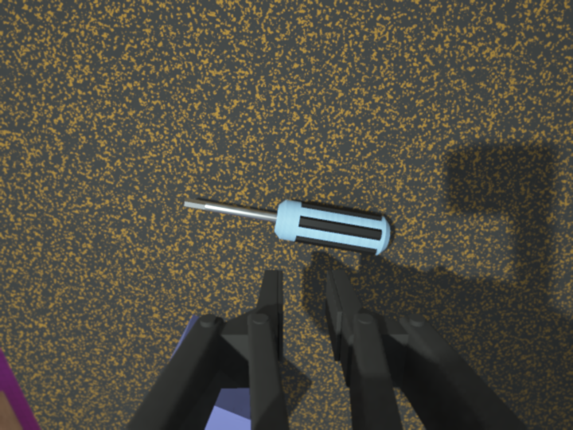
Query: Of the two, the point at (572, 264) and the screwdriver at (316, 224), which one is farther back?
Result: point at (572, 264)
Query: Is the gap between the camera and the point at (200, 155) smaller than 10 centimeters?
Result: No
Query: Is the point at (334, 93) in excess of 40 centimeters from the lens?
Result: No
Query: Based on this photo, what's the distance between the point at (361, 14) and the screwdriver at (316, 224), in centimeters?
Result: 9.2
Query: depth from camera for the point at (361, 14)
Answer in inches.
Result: 6.5
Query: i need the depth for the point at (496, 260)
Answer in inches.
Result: 8.0
